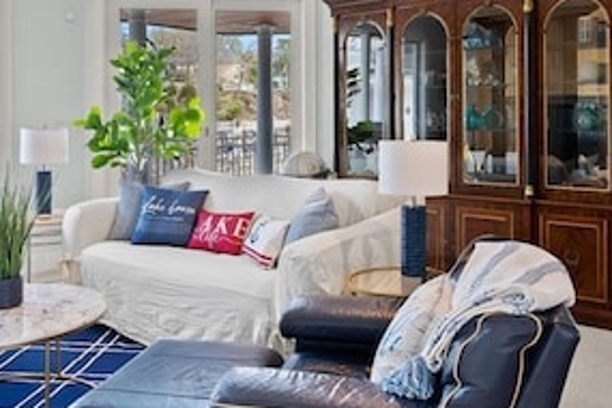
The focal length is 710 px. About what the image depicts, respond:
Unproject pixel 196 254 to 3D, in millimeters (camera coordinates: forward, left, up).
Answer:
(3904, 596, -265)

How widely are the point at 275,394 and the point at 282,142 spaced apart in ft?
14.2

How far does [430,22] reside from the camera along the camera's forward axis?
4.63m

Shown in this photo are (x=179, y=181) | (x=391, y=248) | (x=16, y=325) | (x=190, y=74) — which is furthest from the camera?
(x=190, y=74)

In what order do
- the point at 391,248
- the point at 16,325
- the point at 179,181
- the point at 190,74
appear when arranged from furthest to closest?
the point at 190,74, the point at 179,181, the point at 391,248, the point at 16,325

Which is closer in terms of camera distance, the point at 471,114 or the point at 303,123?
the point at 471,114

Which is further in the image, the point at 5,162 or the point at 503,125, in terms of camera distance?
the point at 5,162

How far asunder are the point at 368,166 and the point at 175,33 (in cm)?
198

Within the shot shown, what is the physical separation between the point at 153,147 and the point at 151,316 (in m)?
1.91

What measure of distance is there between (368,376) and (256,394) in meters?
0.61

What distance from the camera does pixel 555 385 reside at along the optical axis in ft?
5.48

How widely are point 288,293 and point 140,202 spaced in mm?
1480

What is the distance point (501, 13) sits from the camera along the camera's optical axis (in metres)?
4.28

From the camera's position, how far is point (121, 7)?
18.7 feet

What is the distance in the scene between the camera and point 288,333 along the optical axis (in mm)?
2567

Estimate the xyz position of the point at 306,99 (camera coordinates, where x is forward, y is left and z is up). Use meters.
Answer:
(5.89, 0.00, 0.88)

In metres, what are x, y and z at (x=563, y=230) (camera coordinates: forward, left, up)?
(4.16, -1.50, -0.15)

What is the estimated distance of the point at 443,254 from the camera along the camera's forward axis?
4658mm

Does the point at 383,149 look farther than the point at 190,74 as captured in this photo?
No

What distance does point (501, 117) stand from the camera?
441cm

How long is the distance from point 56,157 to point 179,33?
1.69m

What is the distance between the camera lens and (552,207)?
419 centimetres

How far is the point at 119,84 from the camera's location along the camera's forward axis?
17.4 ft
